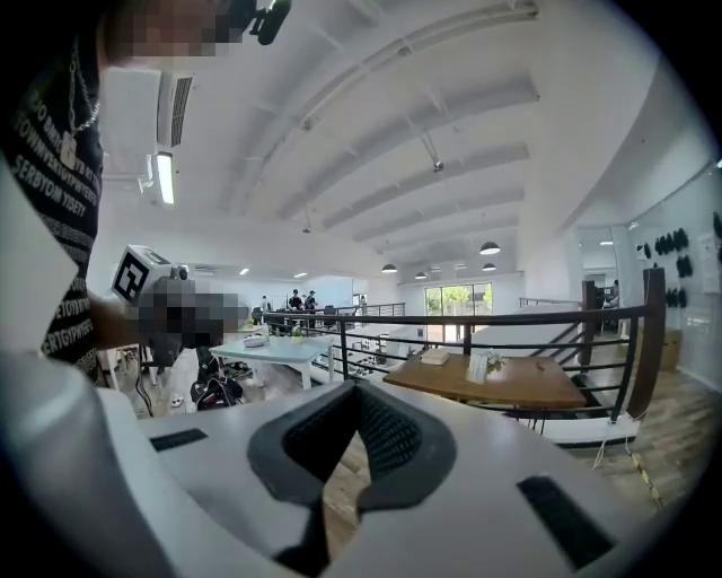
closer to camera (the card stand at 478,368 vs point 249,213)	the card stand at 478,368
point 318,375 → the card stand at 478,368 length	7 feet
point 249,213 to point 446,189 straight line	16 feet
